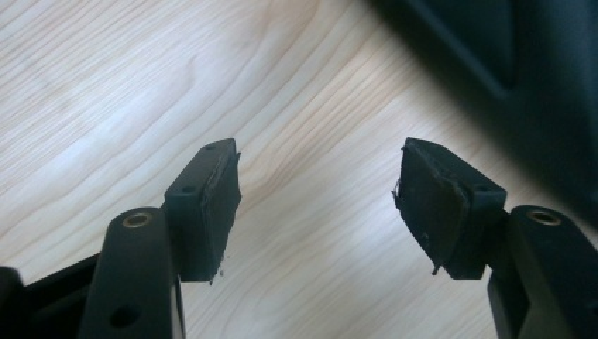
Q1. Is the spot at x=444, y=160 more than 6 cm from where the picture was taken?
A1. Yes

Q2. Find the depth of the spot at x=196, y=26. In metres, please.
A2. Roughly 0.17 m.

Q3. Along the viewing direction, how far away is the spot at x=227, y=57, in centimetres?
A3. Roughly 17 cm.

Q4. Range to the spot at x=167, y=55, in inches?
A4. The depth is 6 in.

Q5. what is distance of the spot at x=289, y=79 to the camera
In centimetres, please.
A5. 17 cm or so.

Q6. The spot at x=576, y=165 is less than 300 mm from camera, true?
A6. Yes

